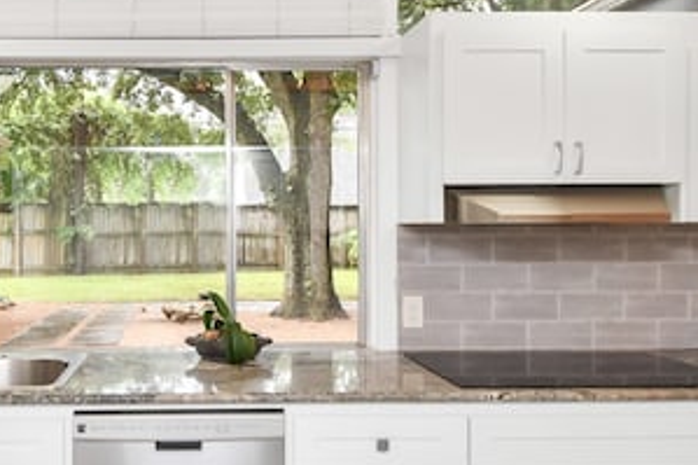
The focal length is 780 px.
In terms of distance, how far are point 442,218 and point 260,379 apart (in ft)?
2.74

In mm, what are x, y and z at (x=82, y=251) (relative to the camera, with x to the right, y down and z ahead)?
(-1032, 73, 2893)

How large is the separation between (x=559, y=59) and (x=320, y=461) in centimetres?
153

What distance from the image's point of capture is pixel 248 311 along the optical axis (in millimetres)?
3053

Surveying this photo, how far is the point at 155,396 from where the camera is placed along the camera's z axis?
216 centimetres

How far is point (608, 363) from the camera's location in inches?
113

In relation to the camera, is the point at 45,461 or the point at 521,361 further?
the point at 521,361

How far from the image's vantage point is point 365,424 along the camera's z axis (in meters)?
2.29

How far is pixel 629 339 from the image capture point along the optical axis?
126 inches

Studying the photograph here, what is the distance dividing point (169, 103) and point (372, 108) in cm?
78

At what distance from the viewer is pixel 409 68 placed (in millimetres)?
2905

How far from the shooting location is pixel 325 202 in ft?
10.2

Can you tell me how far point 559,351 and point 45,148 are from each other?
2.09 m

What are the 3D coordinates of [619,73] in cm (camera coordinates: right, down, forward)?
(87, -53, 282)

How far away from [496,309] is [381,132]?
2.61 ft

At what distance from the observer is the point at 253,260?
120 inches

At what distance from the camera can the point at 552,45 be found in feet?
9.07

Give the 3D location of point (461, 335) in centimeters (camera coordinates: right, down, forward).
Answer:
(40, 39, 307)

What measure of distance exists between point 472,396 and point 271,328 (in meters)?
0.98

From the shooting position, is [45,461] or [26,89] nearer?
[45,461]

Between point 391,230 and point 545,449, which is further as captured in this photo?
point 391,230
